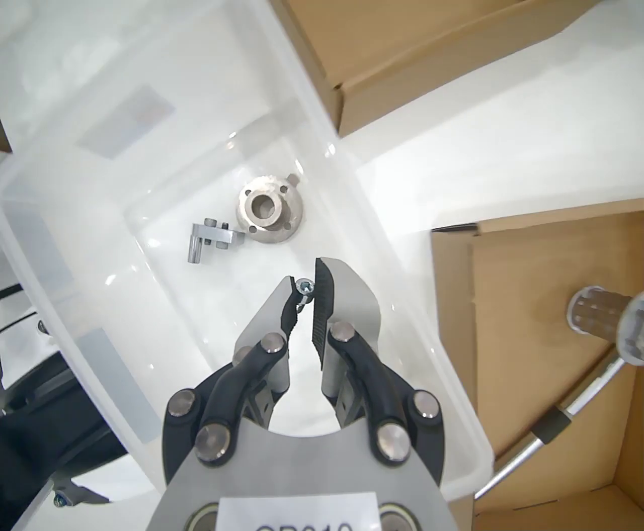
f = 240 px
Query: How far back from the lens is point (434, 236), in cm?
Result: 19.6 centimetres.
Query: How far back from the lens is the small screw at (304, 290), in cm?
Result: 12.1 centimetres.
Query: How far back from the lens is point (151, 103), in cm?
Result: 21.1 centimetres.
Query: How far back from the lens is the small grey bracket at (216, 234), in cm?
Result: 20.0 centimetres.
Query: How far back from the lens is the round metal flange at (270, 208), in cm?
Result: 20.2 centimetres.
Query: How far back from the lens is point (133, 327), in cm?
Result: 24.0 centimetres.
